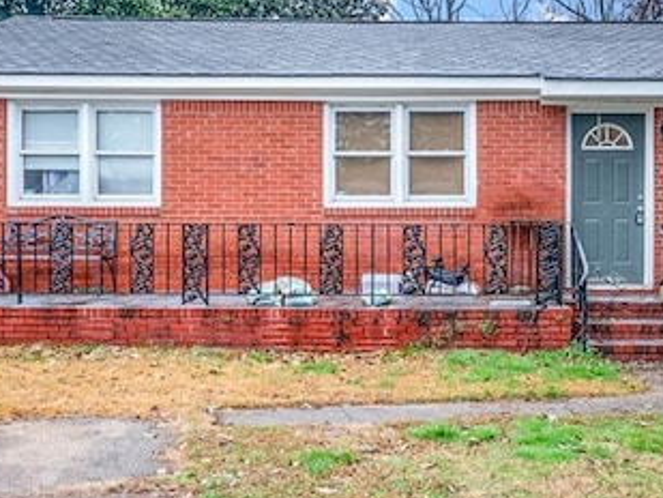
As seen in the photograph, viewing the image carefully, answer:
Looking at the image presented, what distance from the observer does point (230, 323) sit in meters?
9.00

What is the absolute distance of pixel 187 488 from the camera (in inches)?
181

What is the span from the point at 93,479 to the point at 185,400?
1951 millimetres

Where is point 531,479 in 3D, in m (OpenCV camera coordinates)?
(1.12, 1.30, 4.46)

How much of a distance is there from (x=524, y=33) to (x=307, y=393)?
8455mm

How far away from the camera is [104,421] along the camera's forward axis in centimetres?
614

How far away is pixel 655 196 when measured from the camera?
1040cm

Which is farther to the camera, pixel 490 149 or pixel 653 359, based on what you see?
pixel 490 149

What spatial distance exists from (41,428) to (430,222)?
6.11 m

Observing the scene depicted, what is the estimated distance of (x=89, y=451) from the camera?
17.6ft

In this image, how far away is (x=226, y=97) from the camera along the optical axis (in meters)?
11.0

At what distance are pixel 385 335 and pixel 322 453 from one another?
3822 mm

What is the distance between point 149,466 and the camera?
16.5 feet

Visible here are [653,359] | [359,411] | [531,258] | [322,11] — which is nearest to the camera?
[359,411]

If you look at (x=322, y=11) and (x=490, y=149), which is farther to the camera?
(x=322, y=11)

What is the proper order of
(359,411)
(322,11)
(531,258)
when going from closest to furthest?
(359,411) → (531,258) → (322,11)

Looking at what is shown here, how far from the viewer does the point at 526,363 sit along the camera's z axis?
7.94 m

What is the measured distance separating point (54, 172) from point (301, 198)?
132 inches

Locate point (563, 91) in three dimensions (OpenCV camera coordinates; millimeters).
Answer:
(2968, -2018, 10085)

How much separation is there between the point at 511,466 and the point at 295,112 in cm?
719

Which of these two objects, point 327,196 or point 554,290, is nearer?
point 554,290

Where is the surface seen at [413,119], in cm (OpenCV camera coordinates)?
(112, -177, 1093)

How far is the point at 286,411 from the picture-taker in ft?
21.2
